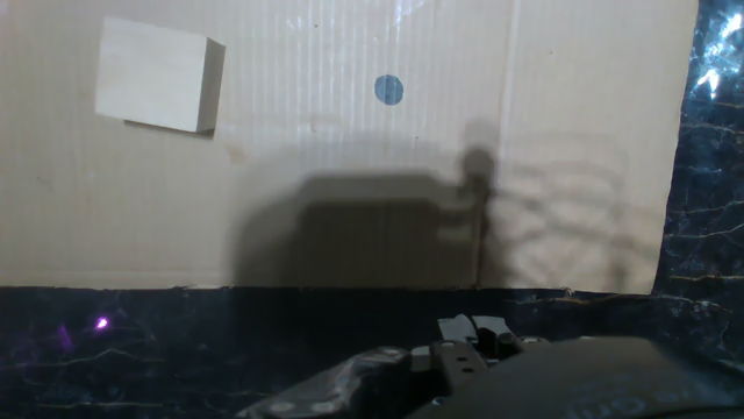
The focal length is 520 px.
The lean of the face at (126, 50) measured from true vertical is 89°.
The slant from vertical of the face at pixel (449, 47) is 90°.
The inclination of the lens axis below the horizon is 77°.
